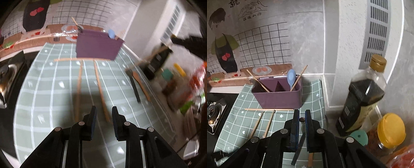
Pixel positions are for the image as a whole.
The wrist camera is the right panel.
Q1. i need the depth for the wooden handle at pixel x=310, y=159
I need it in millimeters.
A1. About 223 mm

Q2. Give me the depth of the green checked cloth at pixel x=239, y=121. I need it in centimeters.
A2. About 31.4 cm

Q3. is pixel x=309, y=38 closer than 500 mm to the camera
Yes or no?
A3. Yes

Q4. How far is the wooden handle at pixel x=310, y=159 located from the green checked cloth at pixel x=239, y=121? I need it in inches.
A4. About 12.9 in

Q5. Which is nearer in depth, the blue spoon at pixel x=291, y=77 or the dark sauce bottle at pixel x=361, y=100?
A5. The dark sauce bottle

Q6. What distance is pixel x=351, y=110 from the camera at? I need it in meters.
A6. About 0.208 m

